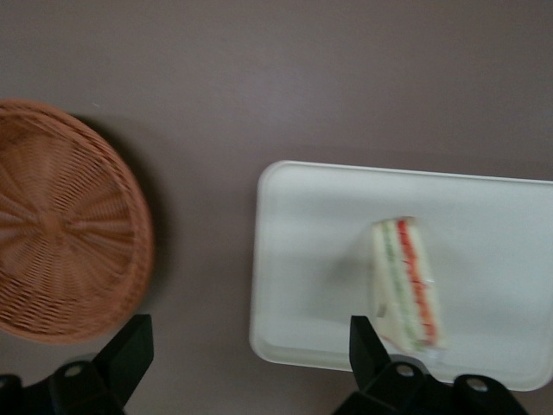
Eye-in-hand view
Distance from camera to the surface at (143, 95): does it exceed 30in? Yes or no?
no
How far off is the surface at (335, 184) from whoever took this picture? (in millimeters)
Around 393mm.
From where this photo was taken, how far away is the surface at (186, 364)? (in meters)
Roughly 0.467m.
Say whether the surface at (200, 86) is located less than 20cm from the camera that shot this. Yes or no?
no
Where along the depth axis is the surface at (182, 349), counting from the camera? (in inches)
It's about 18.2in away.
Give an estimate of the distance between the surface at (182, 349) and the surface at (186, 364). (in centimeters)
2.3cm or so.
